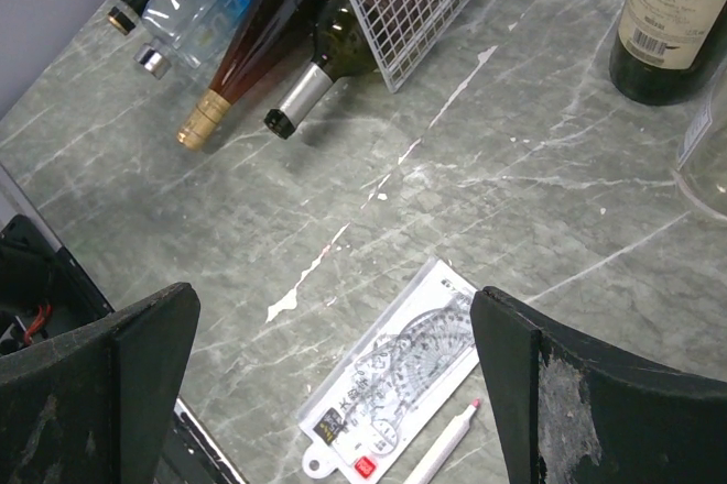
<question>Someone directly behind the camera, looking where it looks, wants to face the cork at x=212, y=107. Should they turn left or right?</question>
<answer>Left</answer>
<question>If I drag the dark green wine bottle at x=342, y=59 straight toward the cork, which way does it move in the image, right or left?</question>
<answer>Left</answer>
